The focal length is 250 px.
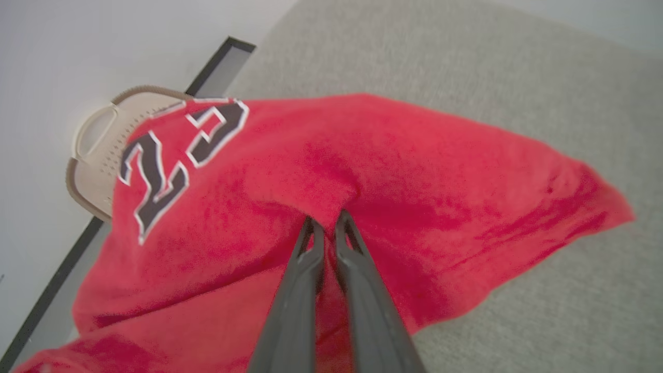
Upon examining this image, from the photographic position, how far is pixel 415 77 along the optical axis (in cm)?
19.7

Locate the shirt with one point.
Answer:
(440, 165)

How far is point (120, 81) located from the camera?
0.478 metres

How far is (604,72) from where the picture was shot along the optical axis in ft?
0.632

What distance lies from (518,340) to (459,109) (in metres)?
0.145

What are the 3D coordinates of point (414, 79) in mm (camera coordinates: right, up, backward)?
(66, 79, -196)

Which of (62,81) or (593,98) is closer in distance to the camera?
(593,98)

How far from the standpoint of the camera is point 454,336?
0.130m

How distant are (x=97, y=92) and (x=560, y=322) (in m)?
0.671

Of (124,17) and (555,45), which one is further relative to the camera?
(124,17)

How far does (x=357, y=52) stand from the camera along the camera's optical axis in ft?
0.698

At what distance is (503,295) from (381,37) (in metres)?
0.209

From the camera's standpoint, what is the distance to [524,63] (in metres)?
0.198

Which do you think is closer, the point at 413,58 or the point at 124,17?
the point at 413,58

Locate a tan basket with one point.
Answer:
(96,149)

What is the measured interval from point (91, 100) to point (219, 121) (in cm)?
47.3

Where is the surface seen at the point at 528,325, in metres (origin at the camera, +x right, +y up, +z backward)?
(0.105, -0.076, -0.130)

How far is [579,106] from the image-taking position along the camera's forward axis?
0.591 ft

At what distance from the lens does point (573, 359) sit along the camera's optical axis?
122 mm
